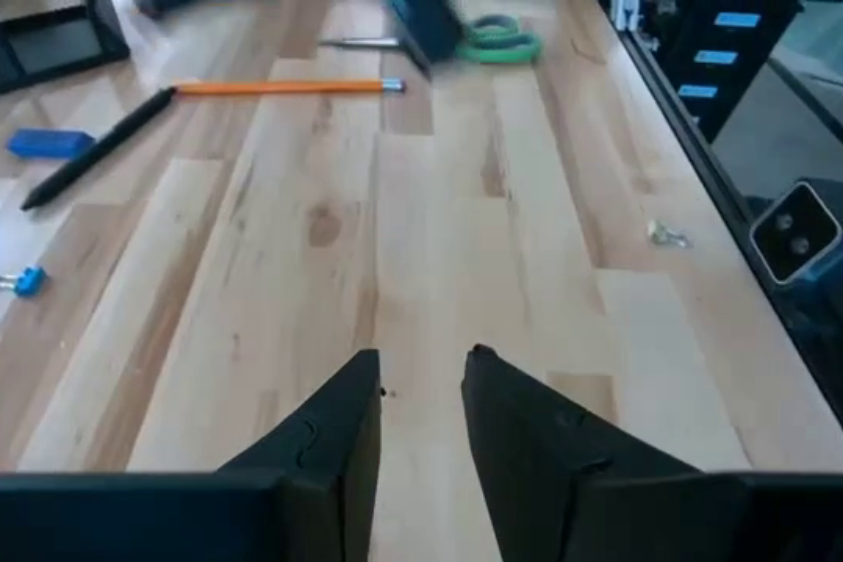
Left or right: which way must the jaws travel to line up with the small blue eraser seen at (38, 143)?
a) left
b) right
a
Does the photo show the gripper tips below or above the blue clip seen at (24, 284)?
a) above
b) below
b
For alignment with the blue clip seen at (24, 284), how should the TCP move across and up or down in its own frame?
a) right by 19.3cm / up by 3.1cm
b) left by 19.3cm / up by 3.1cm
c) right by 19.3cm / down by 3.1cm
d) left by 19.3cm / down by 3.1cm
d
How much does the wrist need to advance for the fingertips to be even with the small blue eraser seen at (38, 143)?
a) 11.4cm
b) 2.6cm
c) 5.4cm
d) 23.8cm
d
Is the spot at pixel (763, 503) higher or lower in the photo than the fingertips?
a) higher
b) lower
b
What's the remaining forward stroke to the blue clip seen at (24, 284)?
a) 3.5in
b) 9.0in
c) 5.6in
c
